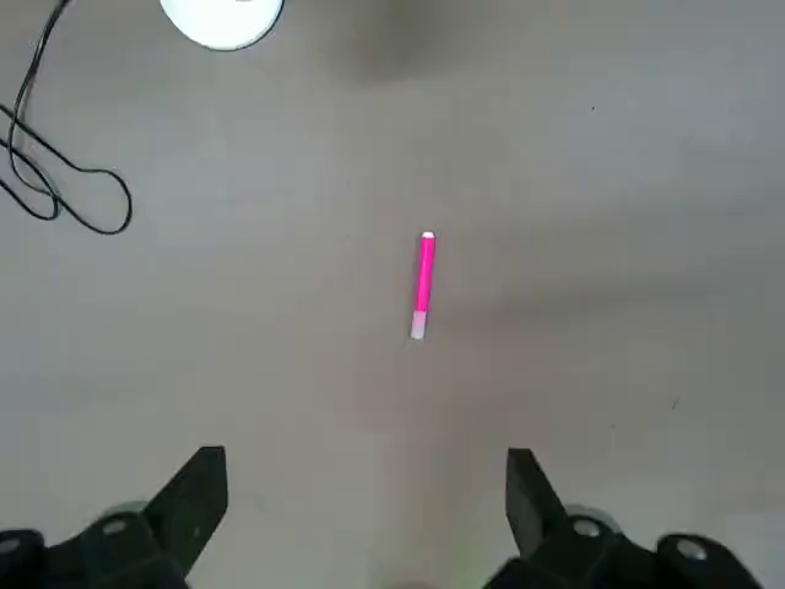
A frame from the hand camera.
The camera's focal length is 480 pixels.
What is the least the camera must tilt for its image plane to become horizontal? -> 11°
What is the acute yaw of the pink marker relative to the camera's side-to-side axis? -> 84°
